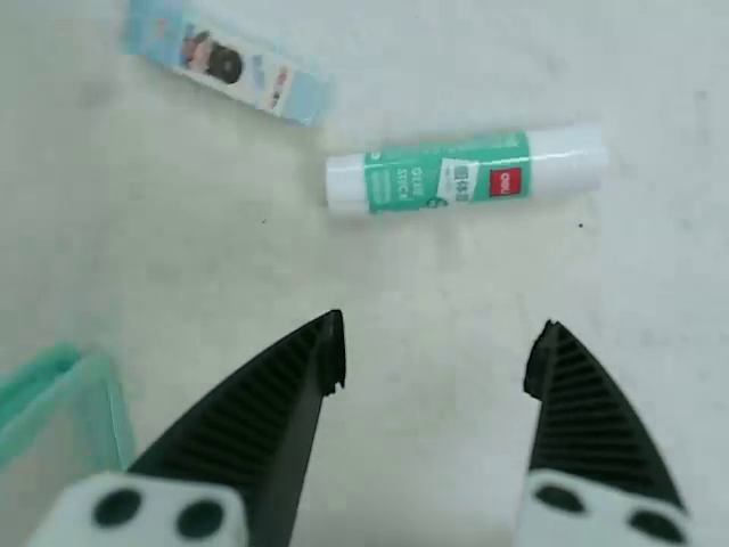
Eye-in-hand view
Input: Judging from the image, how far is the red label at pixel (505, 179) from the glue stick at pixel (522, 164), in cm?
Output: 0.7cm
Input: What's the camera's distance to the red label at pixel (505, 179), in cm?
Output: Estimated at 16.3cm.
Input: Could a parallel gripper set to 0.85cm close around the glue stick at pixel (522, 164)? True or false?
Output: false
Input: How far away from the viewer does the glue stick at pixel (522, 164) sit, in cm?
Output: Close to 16.1cm.
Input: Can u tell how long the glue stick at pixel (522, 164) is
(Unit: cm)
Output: Probably 8.8cm.
